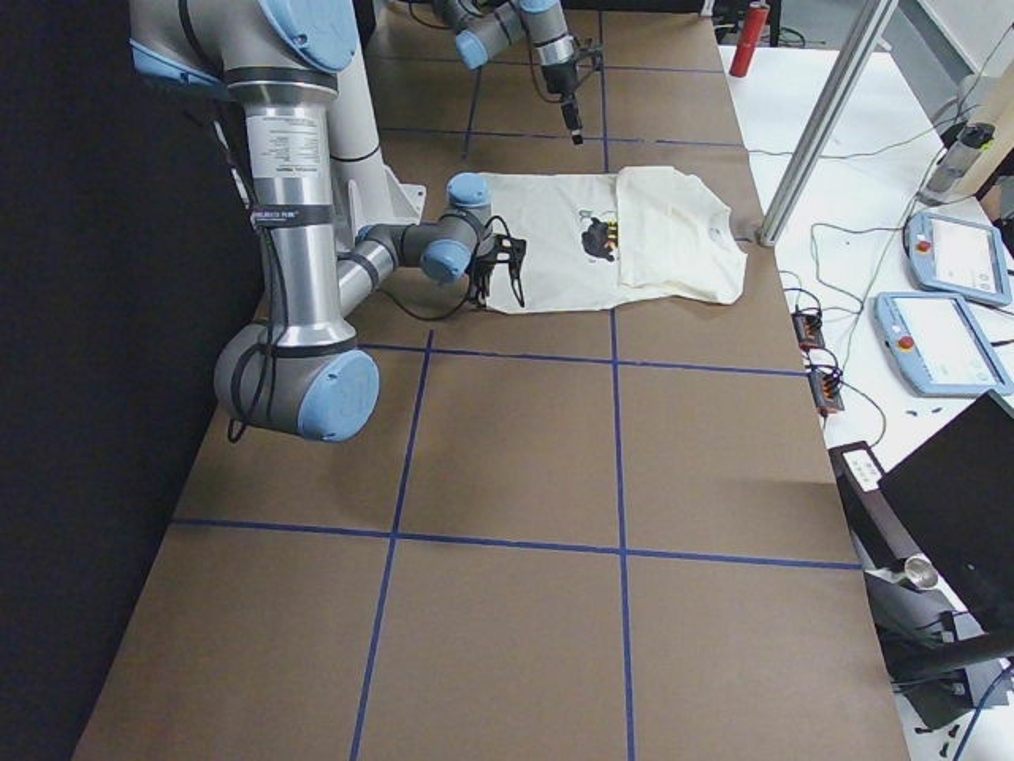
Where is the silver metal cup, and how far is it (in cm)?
(919, 568), 107.0 cm
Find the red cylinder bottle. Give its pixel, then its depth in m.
(756, 22), 1.951 m
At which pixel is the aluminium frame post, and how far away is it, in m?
(867, 27), 1.022 m
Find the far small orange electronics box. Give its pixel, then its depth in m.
(807, 325), 1.382 m
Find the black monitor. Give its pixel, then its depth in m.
(954, 493), 0.869 m
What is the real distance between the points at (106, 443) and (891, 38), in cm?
146.3
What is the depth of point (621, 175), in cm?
155.9
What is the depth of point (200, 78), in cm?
64.6
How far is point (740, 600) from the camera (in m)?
0.958
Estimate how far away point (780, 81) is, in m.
2.064
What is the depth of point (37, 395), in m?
0.773
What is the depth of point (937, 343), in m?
1.350
